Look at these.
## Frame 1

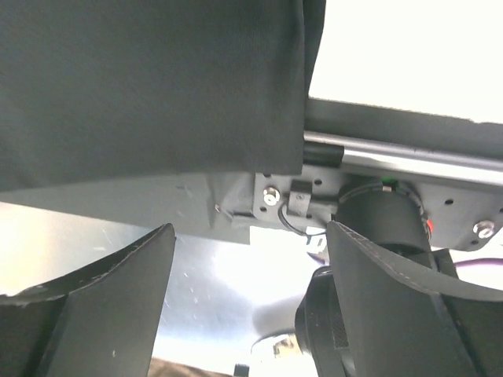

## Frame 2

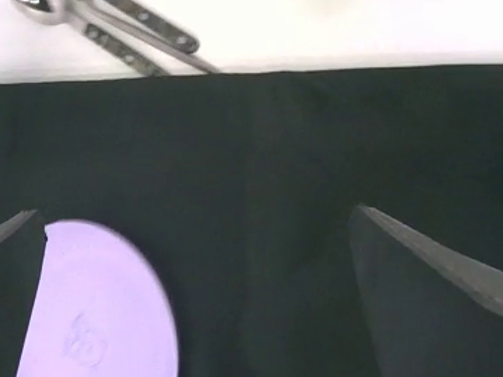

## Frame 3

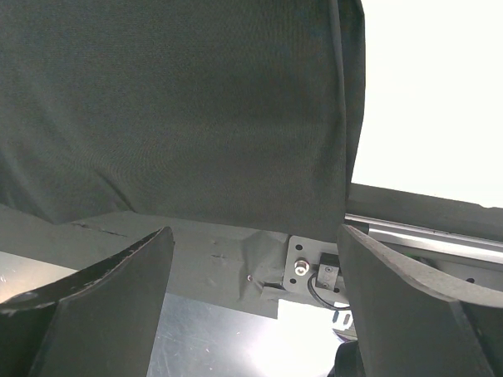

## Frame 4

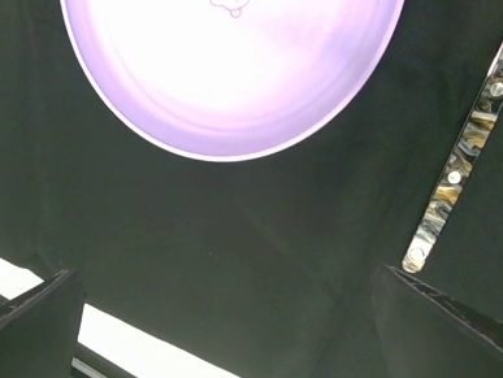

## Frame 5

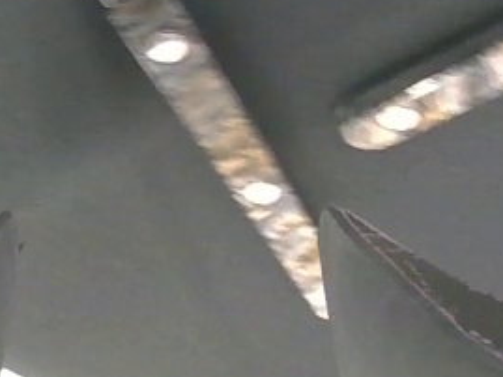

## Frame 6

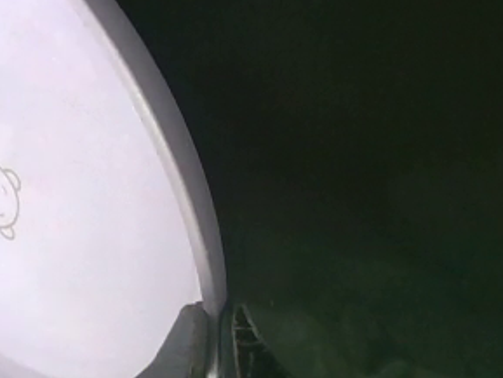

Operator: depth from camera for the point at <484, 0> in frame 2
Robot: 35.3 cm
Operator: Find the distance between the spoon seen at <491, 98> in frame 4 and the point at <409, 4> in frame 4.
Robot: 6.0 cm
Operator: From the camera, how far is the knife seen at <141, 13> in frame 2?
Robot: 44.7 cm
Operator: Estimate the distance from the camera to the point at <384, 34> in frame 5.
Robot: 14.6 cm
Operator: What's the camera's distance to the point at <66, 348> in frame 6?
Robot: 20.9 cm
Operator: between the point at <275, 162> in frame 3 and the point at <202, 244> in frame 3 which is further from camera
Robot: The point at <202, 244> in frame 3
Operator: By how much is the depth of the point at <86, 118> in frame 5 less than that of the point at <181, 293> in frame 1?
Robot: 26.7 cm
